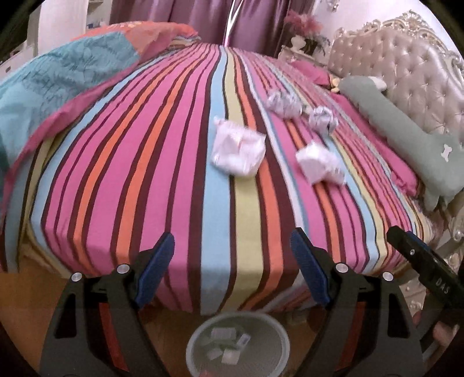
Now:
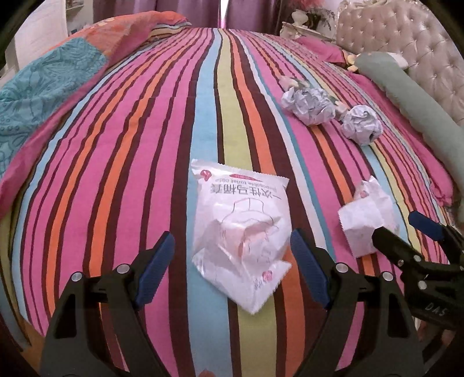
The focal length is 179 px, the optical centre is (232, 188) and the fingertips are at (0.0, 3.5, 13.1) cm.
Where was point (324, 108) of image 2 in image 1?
[294, 107]
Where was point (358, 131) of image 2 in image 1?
[318, 123]
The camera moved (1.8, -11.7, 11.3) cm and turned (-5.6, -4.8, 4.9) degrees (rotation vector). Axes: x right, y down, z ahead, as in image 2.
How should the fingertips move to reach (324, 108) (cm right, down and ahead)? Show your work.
In image 1: (294, 107)
Lens distortion: too large to triangulate
Depth: about 21.5 cm
Right of the camera: about 13.5 cm
Down from the camera: about -11.6 cm
From the fingertips = (right, down, depth) - fingertips = (13.5, -11.6, 21.5) - (0.0, 3.5, 13.1) = (13.5, -15.1, 8.4) cm
Would closing now pinch that exact spot? no
